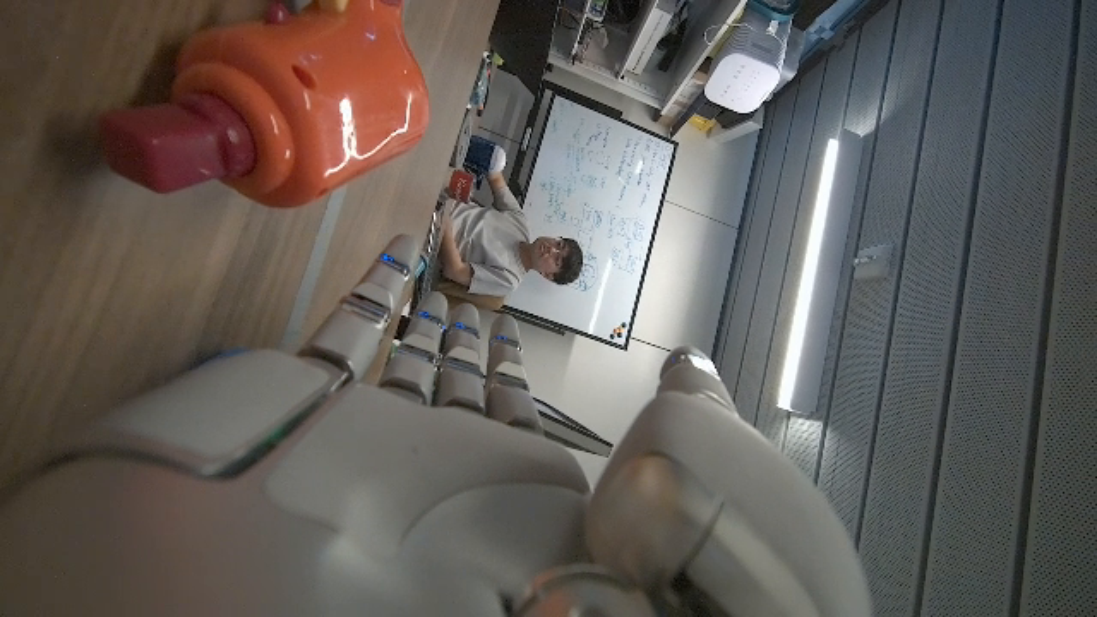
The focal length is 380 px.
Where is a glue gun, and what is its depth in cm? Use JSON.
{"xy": [293, 103], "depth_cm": 11.8}
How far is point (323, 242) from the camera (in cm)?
24.4
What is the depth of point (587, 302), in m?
2.060
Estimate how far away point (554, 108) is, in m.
2.045
